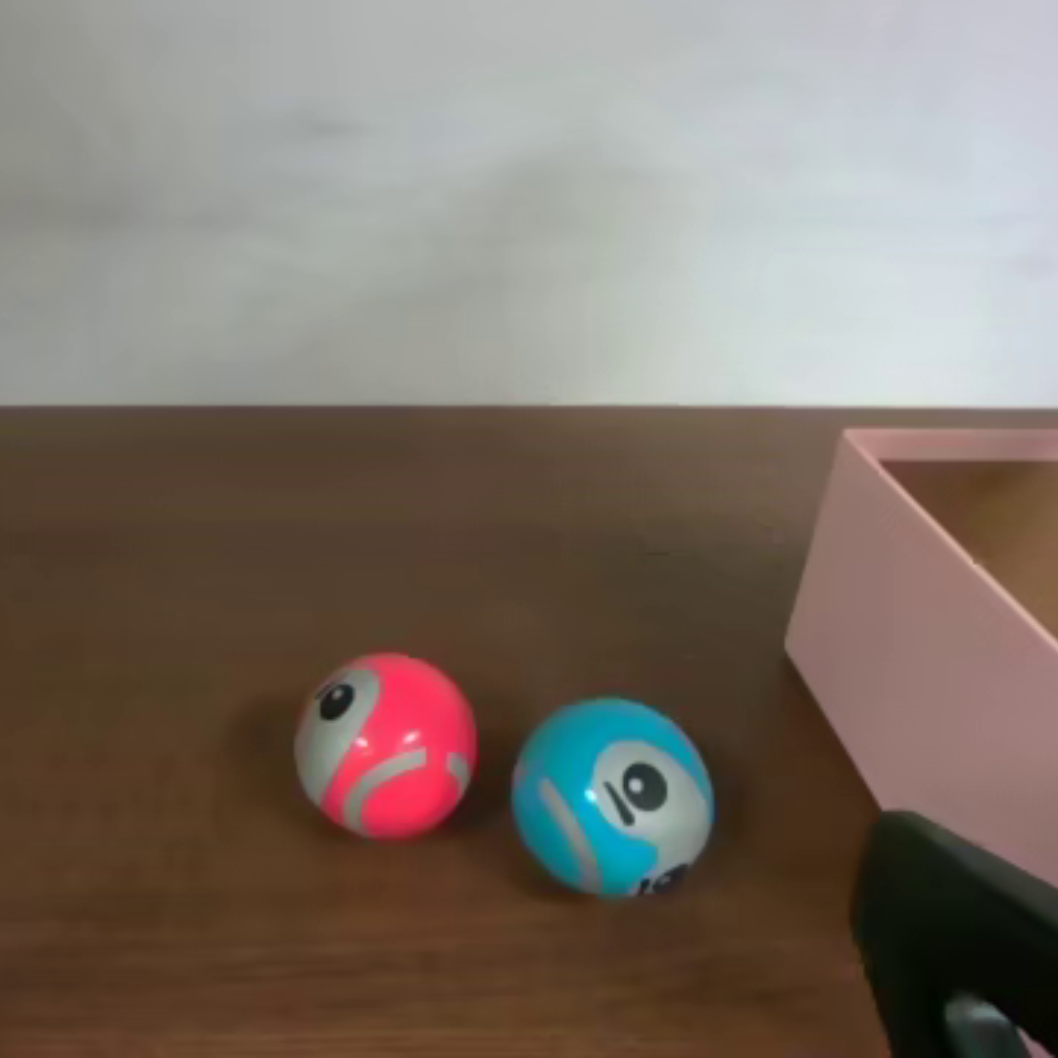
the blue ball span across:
5.6 cm
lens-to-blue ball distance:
26.6 cm
